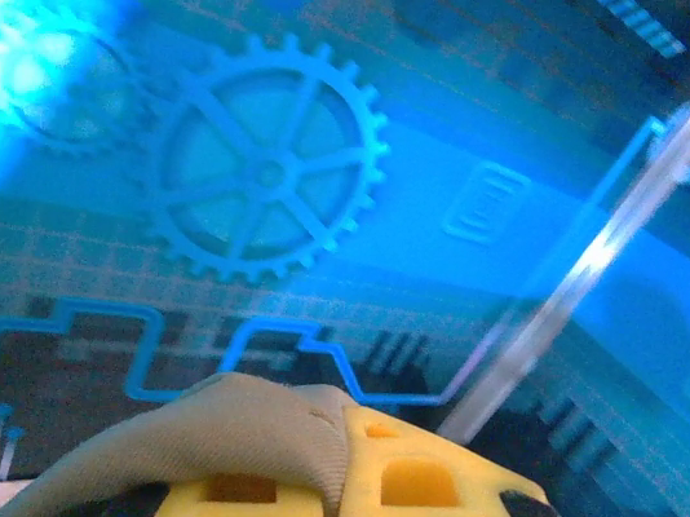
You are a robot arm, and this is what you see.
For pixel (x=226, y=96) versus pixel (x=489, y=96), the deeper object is pixel (x=489, y=96).
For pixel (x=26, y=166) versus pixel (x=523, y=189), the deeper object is pixel (x=523, y=189).
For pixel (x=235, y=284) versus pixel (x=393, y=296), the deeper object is pixel (x=393, y=296).
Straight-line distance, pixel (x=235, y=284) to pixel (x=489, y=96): 38 cm.
